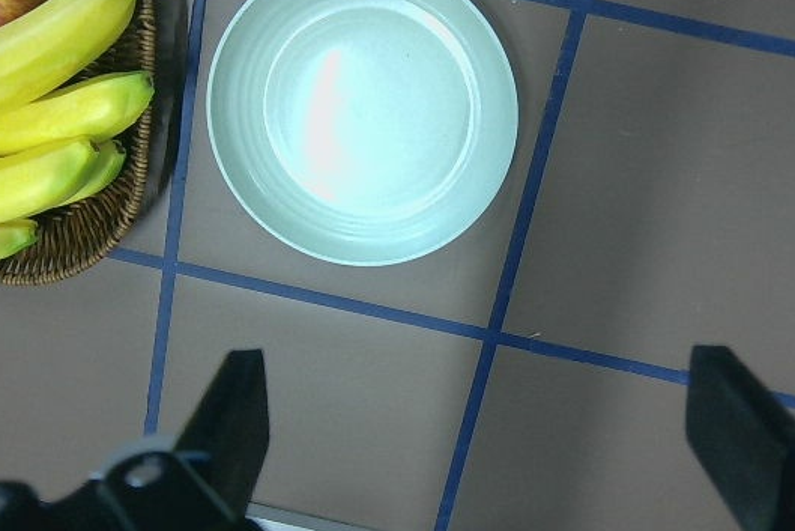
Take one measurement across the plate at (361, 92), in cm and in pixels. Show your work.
Real size ~ 19.5 cm
Edge pixels: (206, 109), (516, 109)
Size in pixels = 516 - 206 = 310 px
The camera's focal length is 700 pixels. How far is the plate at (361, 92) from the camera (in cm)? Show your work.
Depth = focal length * real size / size in pixels = 700 * 19.5 / 310 = 44.0 cm
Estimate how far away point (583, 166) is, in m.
0.46
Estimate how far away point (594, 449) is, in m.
0.52
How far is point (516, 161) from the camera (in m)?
0.47
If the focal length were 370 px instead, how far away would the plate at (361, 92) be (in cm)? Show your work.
Depth = focal length * real size / size in pixels = 370 * 19.5 / 310 = 23.3 cm
